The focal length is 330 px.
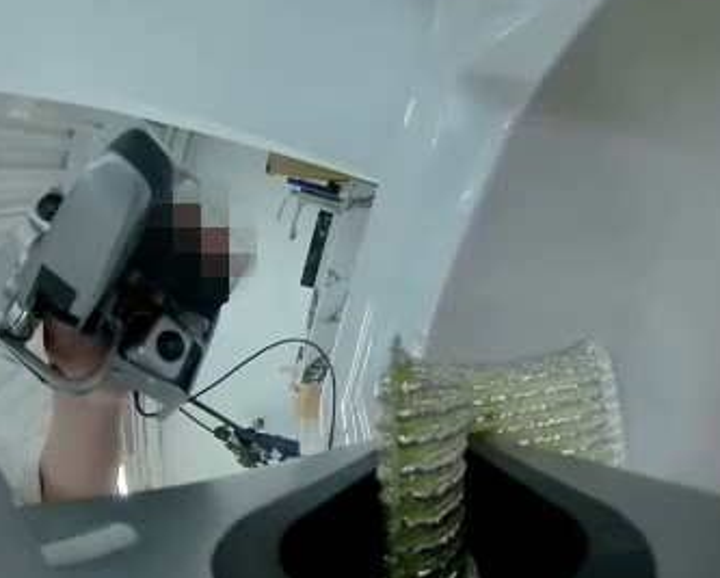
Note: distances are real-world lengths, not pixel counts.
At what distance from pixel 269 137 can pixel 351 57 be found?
0.393 ft

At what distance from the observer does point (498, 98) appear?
0.20m

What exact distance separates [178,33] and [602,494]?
0.46 metres

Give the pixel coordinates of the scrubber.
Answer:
(491, 408)

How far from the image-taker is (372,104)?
1.035 ft

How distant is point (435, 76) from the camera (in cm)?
25.0

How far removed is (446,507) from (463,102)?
0.26 meters

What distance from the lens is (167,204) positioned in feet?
0.40

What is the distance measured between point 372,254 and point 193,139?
3458mm

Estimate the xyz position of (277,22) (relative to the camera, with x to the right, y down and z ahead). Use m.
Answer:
(-0.098, -0.268, 0.282)

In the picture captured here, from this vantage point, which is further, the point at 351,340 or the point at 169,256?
the point at 351,340

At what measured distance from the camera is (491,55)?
17.4 cm

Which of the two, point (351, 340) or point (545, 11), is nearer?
point (545, 11)

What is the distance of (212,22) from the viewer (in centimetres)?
27.8

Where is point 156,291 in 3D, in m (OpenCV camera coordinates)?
(-0.122, 0.002, 0.189)

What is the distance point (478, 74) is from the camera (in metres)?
0.20

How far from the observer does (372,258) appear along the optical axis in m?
0.31

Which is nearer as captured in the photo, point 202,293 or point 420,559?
point 420,559
